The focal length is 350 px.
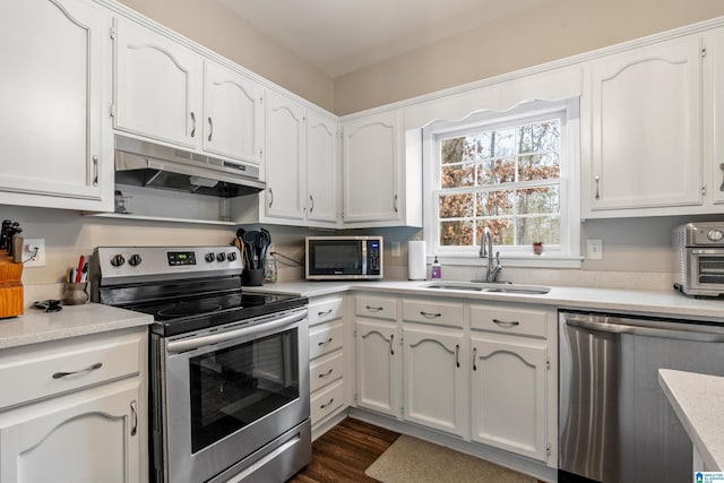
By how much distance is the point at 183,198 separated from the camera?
6.96ft

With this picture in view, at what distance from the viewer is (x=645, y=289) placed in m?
1.99

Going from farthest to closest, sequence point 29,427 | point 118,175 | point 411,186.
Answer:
point 411,186 → point 118,175 → point 29,427

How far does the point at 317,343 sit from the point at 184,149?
1300 millimetres

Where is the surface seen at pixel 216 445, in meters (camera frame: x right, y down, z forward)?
(-0.60, 0.84, 1.46)

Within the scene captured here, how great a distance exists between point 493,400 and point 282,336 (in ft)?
3.86

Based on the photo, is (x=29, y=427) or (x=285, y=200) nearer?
(x=29, y=427)

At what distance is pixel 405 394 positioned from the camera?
2.16 meters

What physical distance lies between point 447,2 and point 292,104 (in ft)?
4.02

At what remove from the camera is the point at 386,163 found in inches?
106

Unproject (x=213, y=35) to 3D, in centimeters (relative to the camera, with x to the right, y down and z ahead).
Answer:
(-97, -135, 230)

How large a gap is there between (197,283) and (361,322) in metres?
1.03

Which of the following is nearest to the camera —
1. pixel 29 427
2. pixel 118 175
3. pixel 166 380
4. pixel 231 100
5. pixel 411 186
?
pixel 29 427

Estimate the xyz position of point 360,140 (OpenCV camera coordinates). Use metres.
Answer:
(-0.01, -0.80, 2.81)

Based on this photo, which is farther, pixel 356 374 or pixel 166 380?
pixel 356 374

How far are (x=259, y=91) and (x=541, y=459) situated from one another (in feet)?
8.52

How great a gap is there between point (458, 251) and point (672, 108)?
4.77ft

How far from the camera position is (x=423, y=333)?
82.5 inches

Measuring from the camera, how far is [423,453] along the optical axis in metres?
2.02

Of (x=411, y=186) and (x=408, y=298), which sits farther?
(x=411, y=186)

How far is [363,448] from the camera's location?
2061 mm

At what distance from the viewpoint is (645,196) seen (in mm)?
1821

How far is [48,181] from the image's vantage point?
1.38 metres
